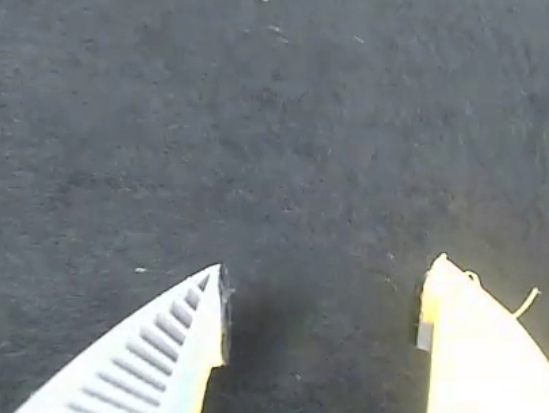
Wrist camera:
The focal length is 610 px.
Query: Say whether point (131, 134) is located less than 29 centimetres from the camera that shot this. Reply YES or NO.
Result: YES
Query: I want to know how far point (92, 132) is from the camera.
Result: 17.1 centimetres
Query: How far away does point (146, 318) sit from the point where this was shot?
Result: 11.2 centimetres
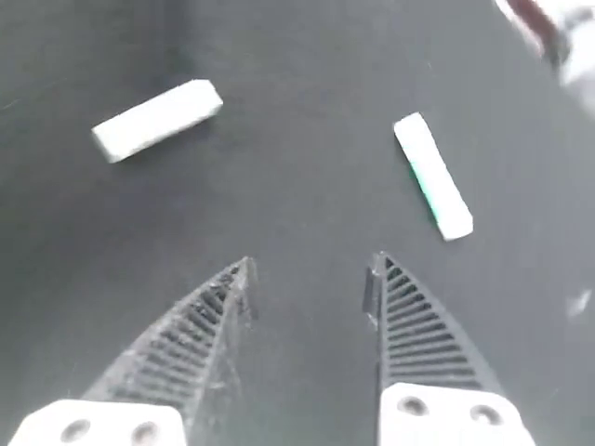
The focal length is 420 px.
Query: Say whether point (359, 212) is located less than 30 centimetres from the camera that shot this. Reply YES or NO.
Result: YES
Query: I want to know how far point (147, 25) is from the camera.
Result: 23.5 centimetres
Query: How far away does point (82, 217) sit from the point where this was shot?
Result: 20.2 centimetres
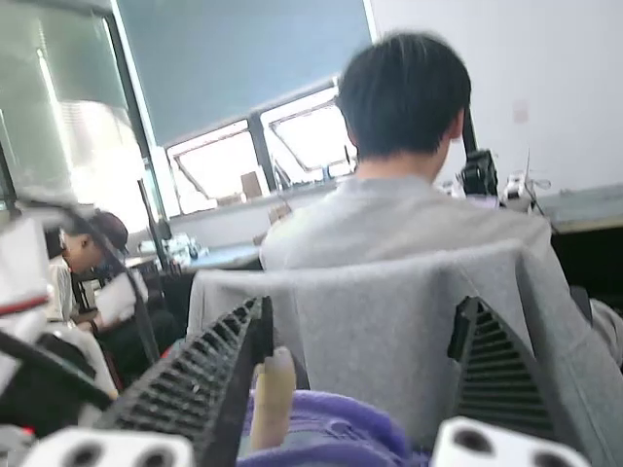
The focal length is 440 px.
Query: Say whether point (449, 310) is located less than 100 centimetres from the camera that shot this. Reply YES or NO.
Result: YES
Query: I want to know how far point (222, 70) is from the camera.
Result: 270.2 centimetres
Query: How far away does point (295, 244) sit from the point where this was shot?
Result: 62.3 centimetres
